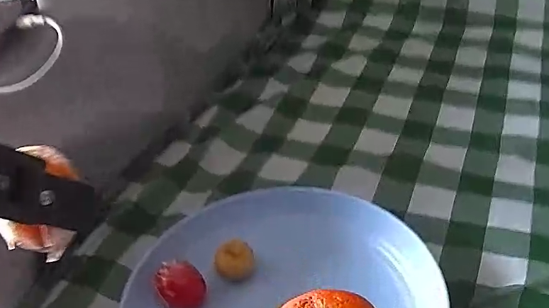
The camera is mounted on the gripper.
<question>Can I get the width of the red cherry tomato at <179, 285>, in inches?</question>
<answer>1.4 in</answer>
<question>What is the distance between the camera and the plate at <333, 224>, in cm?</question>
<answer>36.2 cm</answer>
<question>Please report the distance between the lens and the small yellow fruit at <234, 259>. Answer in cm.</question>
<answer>33.7 cm</answer>
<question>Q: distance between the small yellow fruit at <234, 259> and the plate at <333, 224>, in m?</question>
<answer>0.072 m</answer>
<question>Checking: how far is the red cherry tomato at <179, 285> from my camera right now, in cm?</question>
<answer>31.7 cm</answer>
